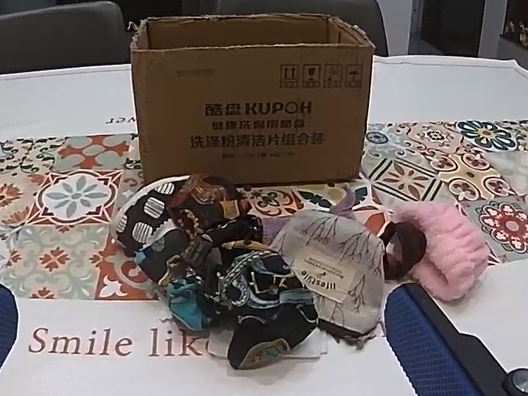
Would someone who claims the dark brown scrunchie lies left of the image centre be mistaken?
yes
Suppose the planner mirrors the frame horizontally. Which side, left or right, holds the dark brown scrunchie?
left
